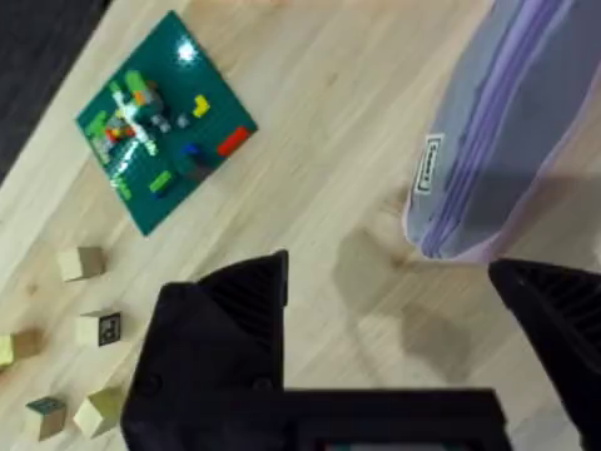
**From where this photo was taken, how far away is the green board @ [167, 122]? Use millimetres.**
About 430 millimetres.

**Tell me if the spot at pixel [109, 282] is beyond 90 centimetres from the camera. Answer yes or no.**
No.

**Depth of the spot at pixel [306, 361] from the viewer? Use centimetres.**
About 38.9 centimetres.

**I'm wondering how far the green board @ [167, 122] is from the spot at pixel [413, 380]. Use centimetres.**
About 31.5 centimetres.

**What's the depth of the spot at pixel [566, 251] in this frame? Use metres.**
About 0.322 metres.

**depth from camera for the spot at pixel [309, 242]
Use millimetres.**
About 391 millimetres.

